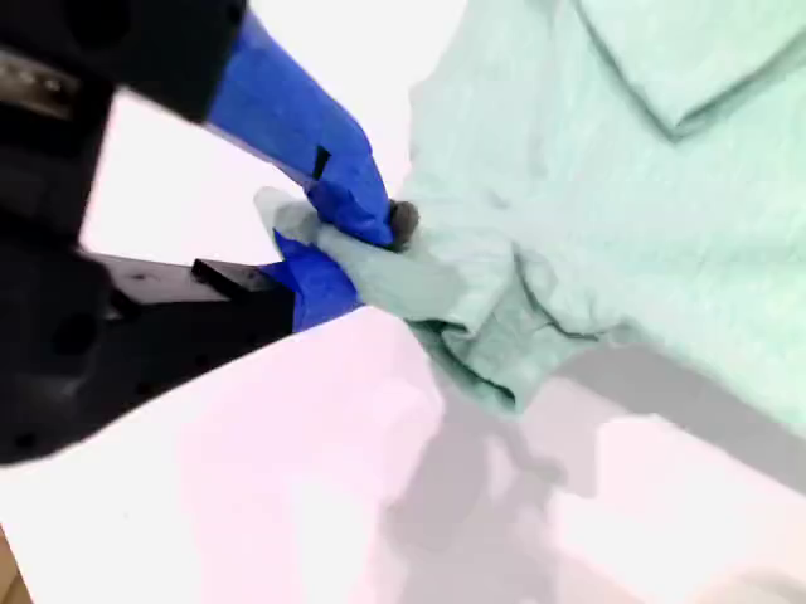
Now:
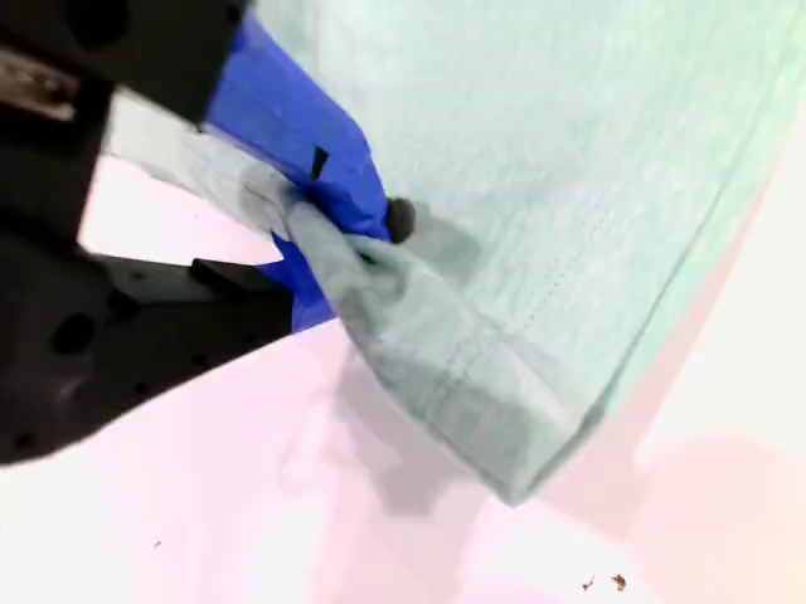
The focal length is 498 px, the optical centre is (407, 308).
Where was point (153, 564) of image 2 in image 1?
out of view
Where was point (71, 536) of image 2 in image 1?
out of view
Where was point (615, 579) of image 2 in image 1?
out of view
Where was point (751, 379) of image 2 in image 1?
out of view
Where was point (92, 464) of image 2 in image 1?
out of view
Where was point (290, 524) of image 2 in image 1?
out of view
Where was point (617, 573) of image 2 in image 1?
out of view
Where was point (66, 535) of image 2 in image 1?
out of view
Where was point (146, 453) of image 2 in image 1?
out of view
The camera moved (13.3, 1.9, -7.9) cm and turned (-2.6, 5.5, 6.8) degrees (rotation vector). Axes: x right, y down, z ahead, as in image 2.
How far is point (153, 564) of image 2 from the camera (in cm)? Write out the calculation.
Match in image 1: out of view, so can't triangulate
Depth by eye: about 20.5 cm
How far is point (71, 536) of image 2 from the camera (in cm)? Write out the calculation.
Match in image 1: out of view, so can't triangulate
Depth by eye: about 24.6 cm
